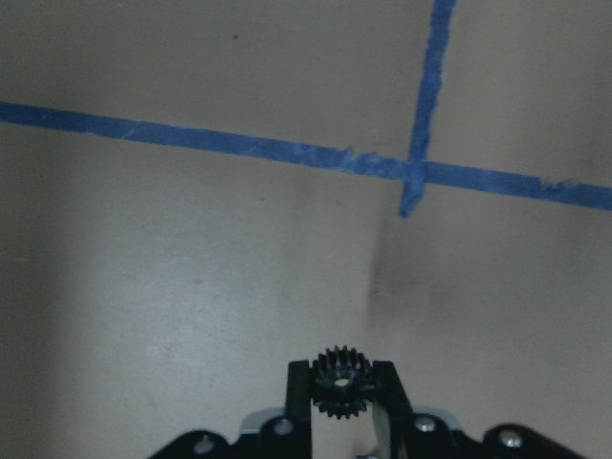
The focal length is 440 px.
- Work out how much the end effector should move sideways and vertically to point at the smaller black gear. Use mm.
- 0 mm right, then 5 mm up
